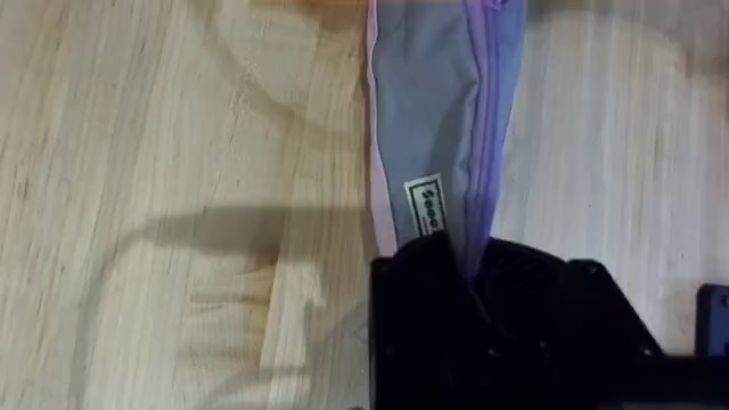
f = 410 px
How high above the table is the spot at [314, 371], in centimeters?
0.0 cm
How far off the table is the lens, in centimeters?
25.8 cm
